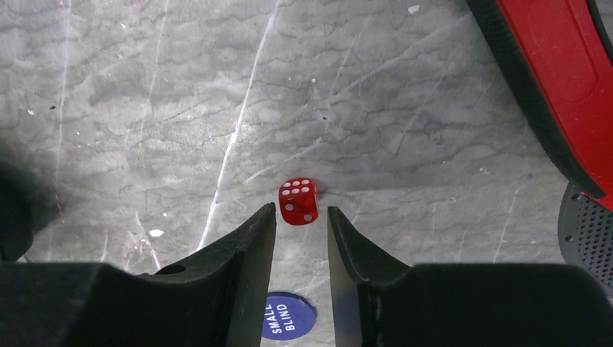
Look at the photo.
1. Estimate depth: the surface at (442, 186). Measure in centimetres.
16.5
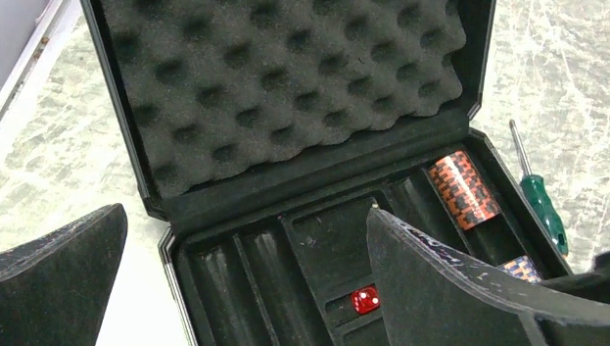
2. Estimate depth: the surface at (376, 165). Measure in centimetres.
38.5
